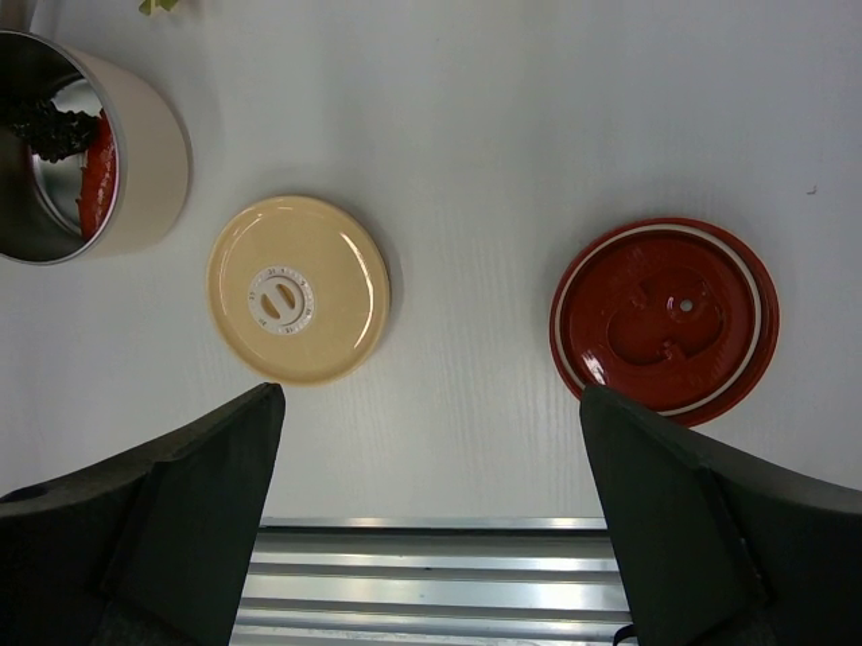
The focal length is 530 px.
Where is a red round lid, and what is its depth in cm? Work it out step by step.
Position in the image: (666, 306)
Opposite edges: (558, 287), (774, 344)
Apparent size = √((774 − 558)² + (344 − 287)²) = 223 px
Actual size ≈ 11.6 cm
Depth = focal length × actual size ÷ apparent size = 530 × 11.6 ÷ 223 = 27.6 cm
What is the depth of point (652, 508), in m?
0.101
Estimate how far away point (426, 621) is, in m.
0.364
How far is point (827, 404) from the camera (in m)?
0.288
